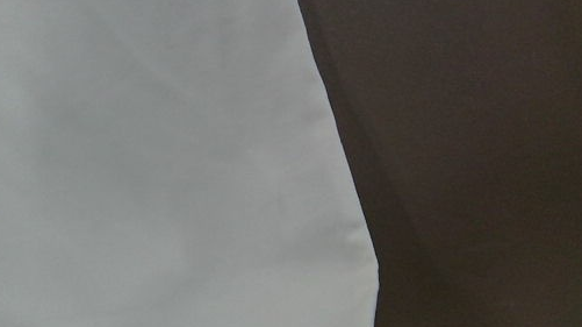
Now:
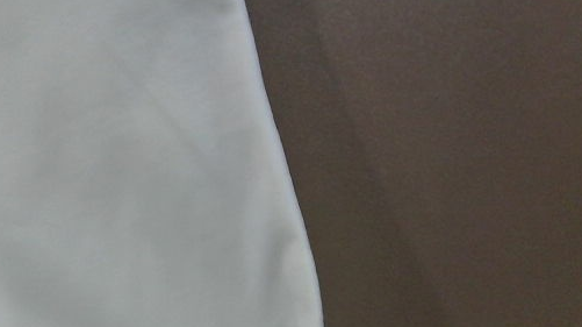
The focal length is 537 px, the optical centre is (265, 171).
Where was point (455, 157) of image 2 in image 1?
out of view
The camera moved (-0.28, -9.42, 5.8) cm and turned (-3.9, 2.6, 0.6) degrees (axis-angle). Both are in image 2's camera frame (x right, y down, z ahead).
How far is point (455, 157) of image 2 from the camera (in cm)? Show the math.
In image 1: out of view, so can't triangulate
Estimated depth: about 15.3 cm
